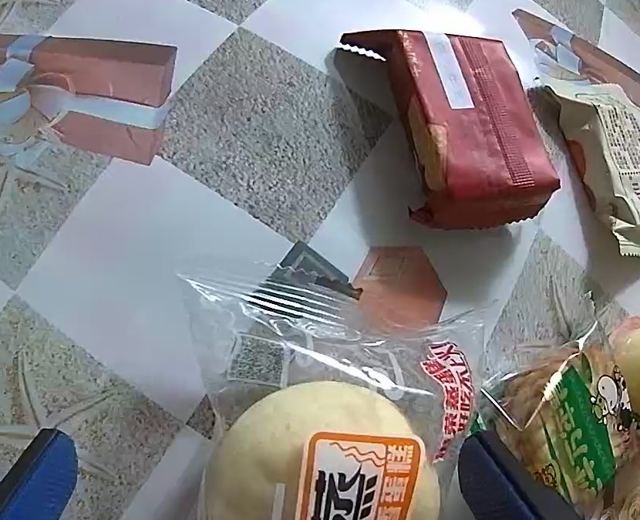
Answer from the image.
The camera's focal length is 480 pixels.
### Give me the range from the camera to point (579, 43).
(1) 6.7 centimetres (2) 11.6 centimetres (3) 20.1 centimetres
3

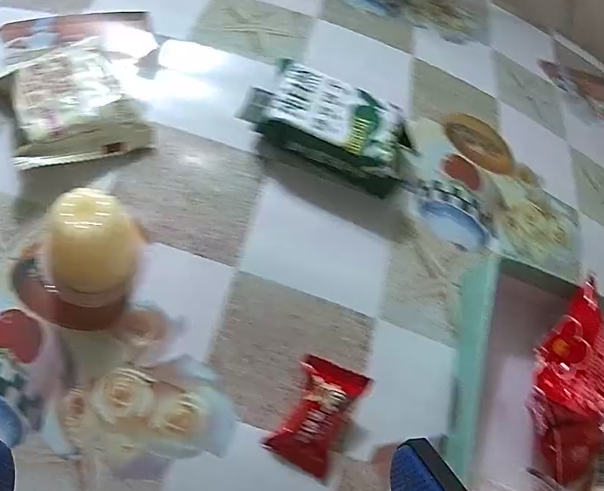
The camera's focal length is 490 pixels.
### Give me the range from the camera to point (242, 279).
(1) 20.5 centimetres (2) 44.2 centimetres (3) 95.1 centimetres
1

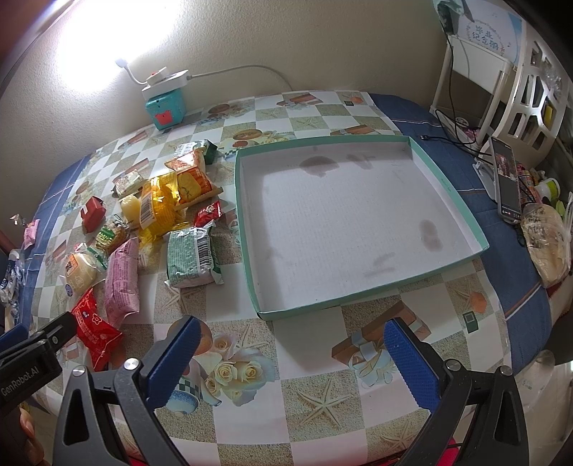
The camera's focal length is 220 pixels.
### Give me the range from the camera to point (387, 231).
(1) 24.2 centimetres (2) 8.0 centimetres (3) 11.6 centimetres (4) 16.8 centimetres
1

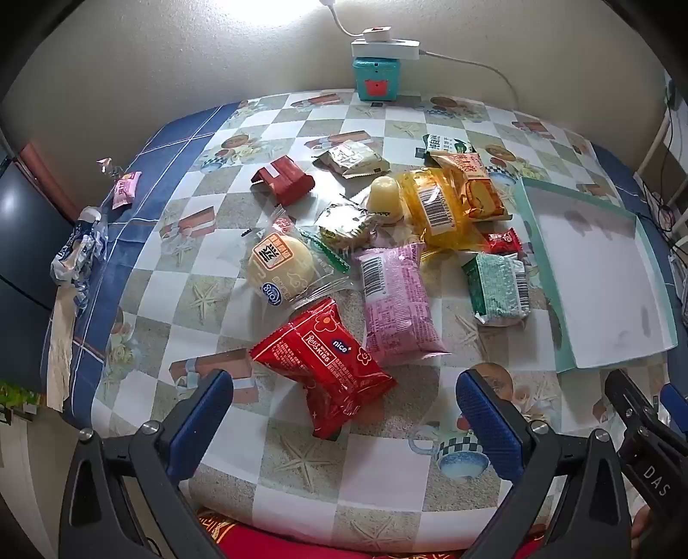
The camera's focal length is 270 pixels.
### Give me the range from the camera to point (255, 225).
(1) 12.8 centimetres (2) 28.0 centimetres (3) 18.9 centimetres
2

